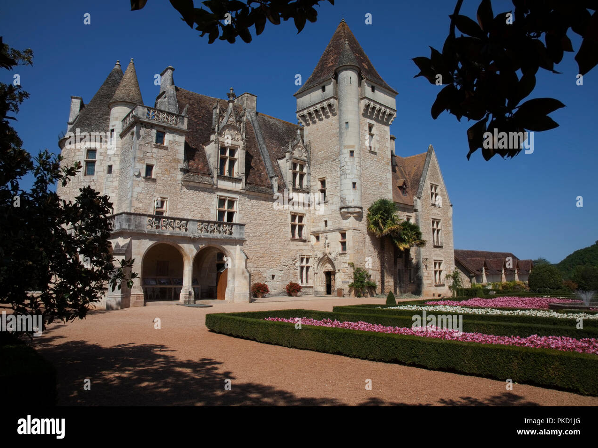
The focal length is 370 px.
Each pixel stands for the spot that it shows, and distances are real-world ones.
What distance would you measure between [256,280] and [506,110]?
22.2 metres

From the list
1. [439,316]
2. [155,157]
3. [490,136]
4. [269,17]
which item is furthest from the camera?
[155,157]

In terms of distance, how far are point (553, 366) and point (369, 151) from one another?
2234cm

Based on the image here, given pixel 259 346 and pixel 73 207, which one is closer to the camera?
pixel 73 207

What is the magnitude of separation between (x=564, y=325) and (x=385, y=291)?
646 inches

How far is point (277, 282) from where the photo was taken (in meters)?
24.7

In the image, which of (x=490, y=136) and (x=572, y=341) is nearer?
(x=490, y=136)

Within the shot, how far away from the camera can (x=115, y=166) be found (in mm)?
20995

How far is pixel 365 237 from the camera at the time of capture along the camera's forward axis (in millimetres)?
25346

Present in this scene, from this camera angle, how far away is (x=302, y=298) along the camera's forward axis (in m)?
23.9

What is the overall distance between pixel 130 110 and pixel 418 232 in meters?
19.8

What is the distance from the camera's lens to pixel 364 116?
26.8m

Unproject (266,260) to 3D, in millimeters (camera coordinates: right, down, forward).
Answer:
(-2090, 2382, 24249)

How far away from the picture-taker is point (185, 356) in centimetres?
779

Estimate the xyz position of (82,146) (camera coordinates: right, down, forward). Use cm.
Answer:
(-1227, -438, 2128)

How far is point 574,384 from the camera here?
5.68 metres

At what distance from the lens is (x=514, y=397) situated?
5.43 m

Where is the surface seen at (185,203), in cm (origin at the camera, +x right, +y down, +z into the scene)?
(-635, -114, 2090)

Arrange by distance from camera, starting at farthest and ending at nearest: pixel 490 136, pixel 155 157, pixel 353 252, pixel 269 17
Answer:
1. pixel 353 252
2. pixel 155 157
3. pixel 269 17
4. pixel 490 136

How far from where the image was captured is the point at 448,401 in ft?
16.9

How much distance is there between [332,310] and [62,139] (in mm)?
18916

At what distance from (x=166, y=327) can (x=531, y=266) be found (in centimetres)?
5009

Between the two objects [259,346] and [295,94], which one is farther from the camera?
[295,94]
